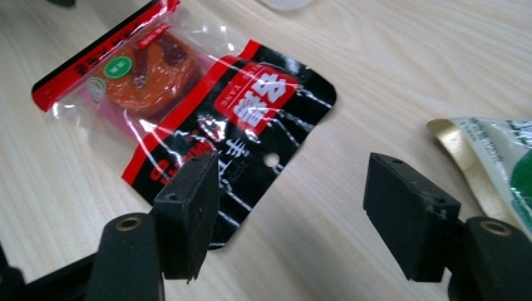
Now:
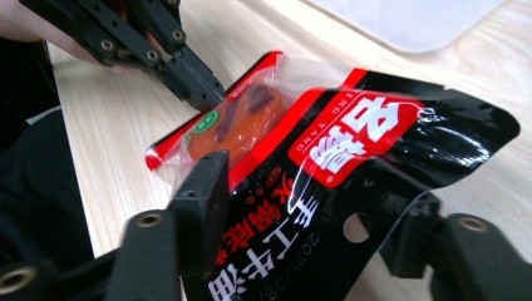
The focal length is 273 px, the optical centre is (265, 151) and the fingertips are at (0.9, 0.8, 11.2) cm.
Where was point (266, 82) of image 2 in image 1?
[173, 33]
